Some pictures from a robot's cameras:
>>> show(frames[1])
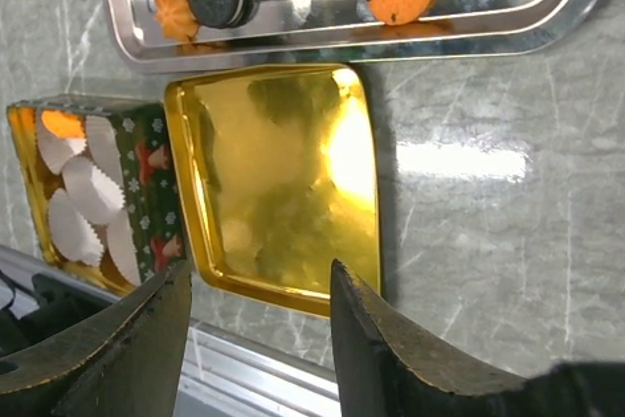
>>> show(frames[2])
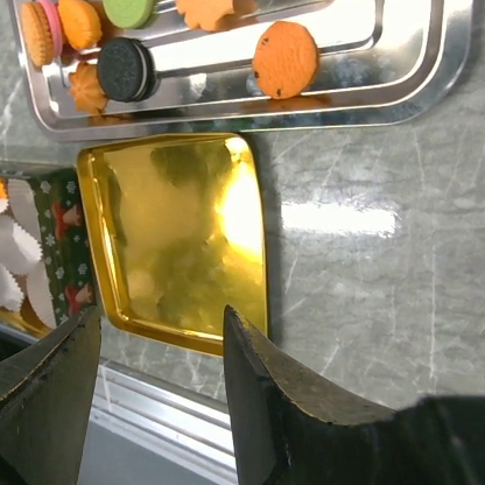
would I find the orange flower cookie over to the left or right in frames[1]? left
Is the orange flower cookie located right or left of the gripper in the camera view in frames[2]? left
